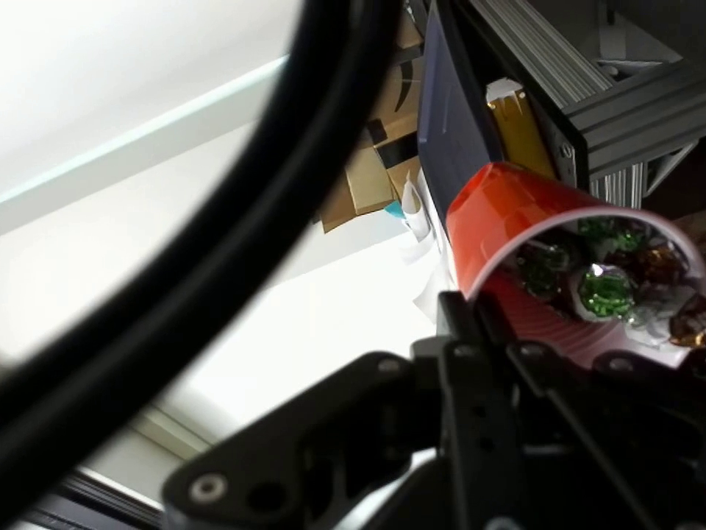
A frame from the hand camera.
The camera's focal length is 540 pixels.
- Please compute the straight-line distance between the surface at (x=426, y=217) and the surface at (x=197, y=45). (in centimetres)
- approx 94.3 centimetres
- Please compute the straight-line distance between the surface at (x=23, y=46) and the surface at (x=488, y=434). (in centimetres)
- approx 174.1 centimetres
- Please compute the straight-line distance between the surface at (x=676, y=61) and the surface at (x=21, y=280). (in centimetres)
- approx 191.2 centimetres
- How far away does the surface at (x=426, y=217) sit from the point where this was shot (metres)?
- 0.955 metres, roughly.
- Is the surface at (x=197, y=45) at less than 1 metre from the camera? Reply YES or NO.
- NO
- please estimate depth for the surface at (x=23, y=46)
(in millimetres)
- It's roughly 1456 millimetres from the lens.
